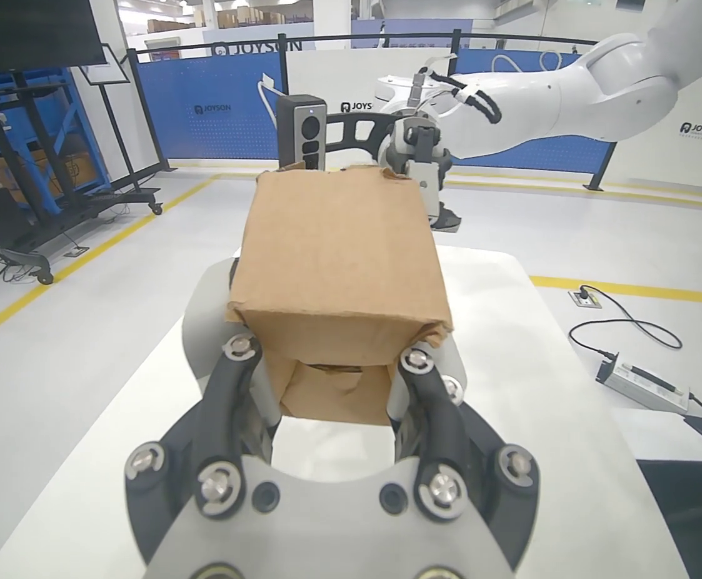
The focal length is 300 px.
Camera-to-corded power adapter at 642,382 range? about 102.9 cm
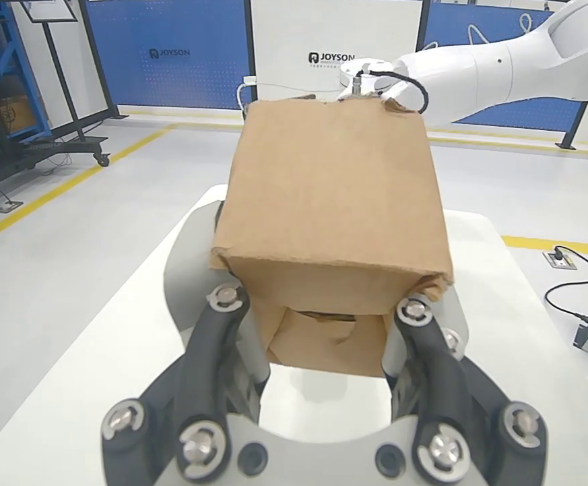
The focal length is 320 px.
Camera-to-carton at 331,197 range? about 9.5 cm
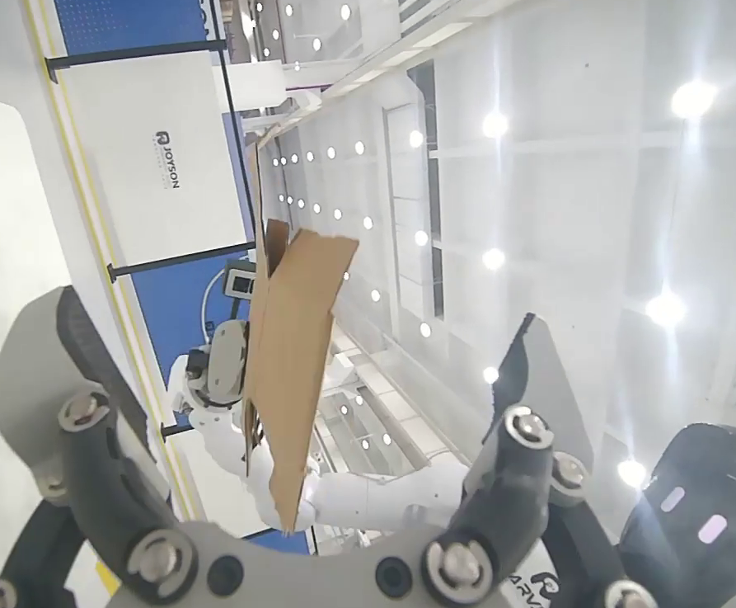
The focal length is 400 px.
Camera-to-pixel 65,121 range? about 230.8 cm
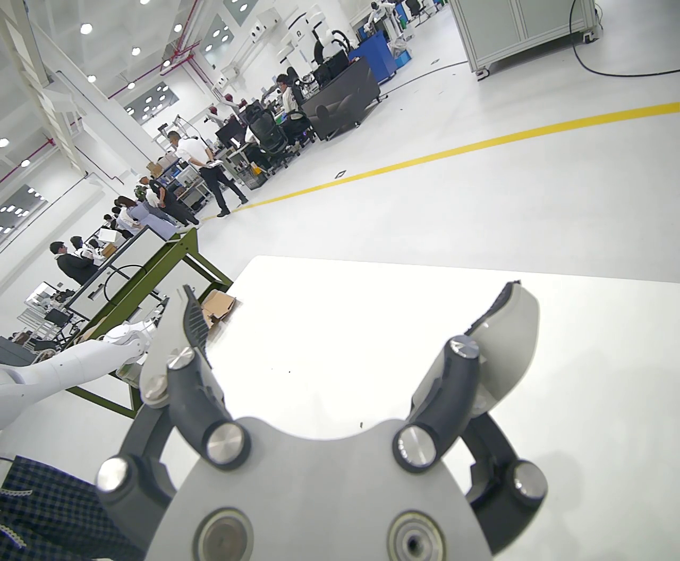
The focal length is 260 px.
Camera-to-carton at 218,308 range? about 72.8 cm
